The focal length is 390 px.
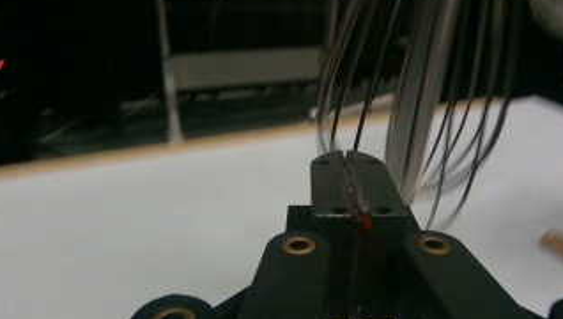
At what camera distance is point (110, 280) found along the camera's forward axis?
10.74 inches

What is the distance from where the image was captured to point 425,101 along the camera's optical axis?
0.176 metres

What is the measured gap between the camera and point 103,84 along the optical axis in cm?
162.6

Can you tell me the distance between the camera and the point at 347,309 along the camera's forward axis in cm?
8.4

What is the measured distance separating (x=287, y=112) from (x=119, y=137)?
0.825 metres

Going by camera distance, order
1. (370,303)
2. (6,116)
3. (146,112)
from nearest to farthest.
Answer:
(370,303)
(6,116)
(146,112)

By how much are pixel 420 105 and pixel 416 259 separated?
0.125 m

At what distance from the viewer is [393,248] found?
8.0 cm

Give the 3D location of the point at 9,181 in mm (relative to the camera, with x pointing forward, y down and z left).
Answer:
(376, 21, 254)

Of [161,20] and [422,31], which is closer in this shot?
[422,31]

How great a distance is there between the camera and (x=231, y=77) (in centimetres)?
176.9

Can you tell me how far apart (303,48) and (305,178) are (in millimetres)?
1534

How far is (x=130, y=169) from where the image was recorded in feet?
1.317

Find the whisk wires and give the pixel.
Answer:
(376, 66)

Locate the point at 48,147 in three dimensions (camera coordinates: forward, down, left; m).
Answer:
(1.728, -0.048, 1.002)

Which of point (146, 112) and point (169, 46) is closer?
point (169, 46)

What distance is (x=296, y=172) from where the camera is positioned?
1.330 feet

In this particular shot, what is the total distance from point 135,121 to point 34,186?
1.704 metres
